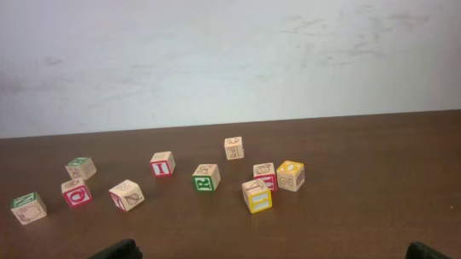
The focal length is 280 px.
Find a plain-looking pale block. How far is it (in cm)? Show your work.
Pixel: (28, 208)
Edge pixels: (23, 196), (34, 220)
Size in pixels = √((34 - 23)² + (220 - 196)²) = 26 px
Physical size ≈ 3.8 cm
Depth = focal length × physical size / size in pixels = 280 × 3.8 / 26 = 40.9 cm
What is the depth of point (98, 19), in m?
0.55
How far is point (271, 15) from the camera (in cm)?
52.8
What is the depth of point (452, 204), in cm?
34.3
